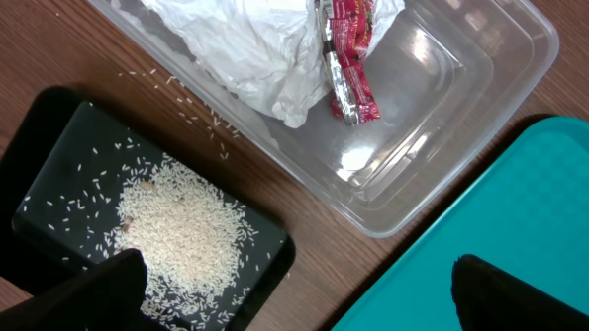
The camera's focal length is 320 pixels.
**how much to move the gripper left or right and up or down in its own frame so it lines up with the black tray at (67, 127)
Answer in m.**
Go 0.232 meters left and 0.044 meters down.

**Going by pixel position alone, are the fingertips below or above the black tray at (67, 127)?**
In the image, the fingertips are below the black tray at (67, 127).

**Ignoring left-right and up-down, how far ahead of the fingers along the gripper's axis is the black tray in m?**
0.226 meters from the fingertips.

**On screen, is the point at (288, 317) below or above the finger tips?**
The point at (288, 317) appears below the finger tips in the photo.

